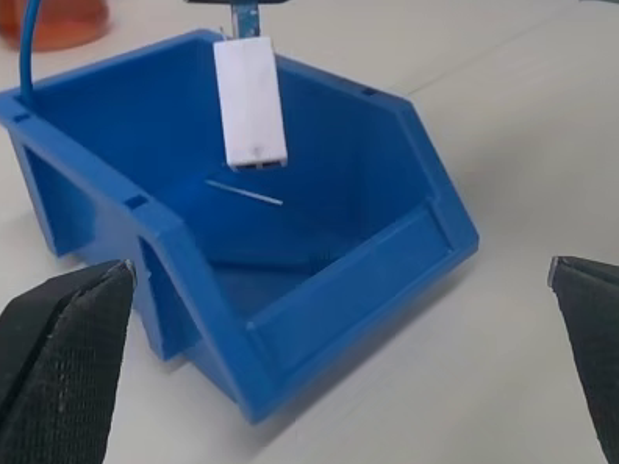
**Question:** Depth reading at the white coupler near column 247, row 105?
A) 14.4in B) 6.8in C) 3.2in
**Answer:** B) 6.8in

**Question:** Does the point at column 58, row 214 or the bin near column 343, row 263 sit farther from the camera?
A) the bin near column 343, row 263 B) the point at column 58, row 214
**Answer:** B) the point at column 58, row 214

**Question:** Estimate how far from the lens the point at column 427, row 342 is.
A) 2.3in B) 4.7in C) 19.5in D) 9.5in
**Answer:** D) 9.5in

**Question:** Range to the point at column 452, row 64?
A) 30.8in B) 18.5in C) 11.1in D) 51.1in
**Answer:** B) 18.5in

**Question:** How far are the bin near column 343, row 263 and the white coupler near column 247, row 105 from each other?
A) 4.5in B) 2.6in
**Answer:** B) 2.6in

